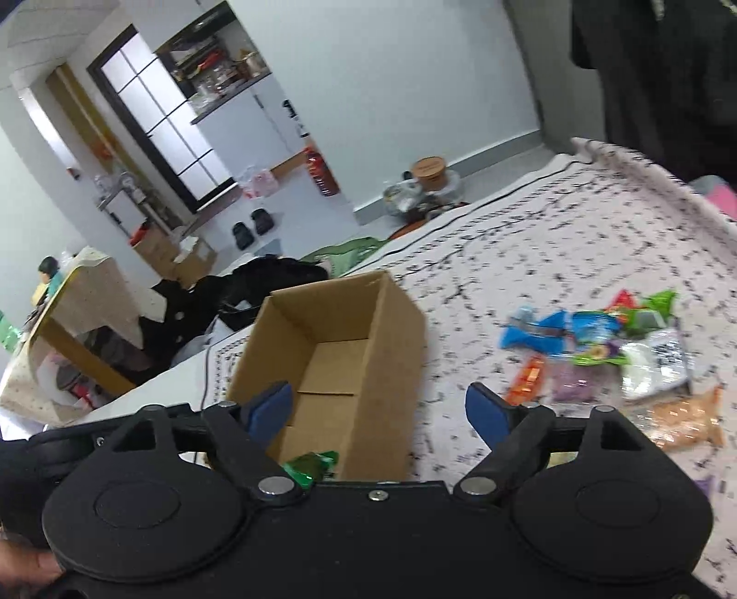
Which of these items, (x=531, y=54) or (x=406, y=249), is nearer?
(x=406, y=249)

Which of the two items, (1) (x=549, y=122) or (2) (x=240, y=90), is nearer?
(1) (x=549, y=122)

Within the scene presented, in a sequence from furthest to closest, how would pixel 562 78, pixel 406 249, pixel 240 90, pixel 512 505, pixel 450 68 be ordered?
pixel 240 90, pixel 450 68, pixel 562 78, pixel 406 249, pixel 512 505

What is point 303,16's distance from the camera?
84.5 cm

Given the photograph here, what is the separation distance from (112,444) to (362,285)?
266 millimetres

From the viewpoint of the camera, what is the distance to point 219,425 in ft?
0.26

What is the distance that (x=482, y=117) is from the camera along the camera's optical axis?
1.20 metres

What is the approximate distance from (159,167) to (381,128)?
2.42m

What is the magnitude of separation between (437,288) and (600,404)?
220 millimetres

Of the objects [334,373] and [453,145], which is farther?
[453,145]

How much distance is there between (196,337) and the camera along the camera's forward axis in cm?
123.6

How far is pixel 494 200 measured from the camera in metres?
0.44

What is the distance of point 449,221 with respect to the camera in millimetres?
450

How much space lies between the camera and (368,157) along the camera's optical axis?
49.98 inches

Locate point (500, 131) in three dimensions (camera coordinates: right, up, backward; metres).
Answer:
(0.509, 0.719, -1.248)

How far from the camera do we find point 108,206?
190.5cm

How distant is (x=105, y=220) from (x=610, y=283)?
1929 mm

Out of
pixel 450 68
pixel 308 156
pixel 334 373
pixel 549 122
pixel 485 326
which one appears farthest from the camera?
pixel 308 156

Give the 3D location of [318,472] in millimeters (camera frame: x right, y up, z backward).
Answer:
(-54, -153, -282)

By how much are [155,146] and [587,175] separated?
10.551ft

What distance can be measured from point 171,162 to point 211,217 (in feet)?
2.33

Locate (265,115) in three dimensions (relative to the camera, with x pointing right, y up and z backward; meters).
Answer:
(-0.779, 1.292, -2.022)

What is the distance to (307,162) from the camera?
1592 mm
